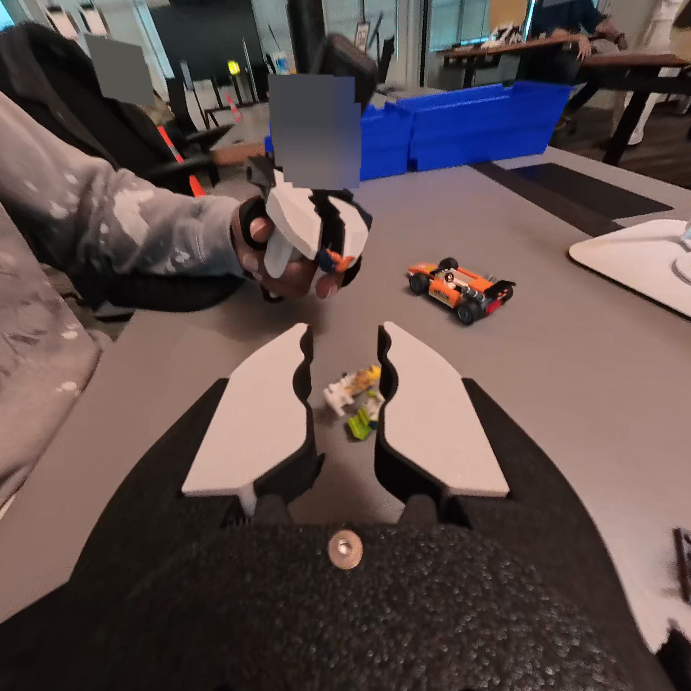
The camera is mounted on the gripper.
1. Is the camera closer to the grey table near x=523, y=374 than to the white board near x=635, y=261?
yes
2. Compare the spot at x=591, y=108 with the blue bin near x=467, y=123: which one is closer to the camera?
the blue bin near x=467, y=123
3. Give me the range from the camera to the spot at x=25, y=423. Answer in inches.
8.9 in
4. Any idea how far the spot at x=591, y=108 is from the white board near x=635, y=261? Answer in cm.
546.5 cm
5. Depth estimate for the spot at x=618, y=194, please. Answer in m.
0.425 m
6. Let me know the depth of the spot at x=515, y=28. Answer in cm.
241.1 cm
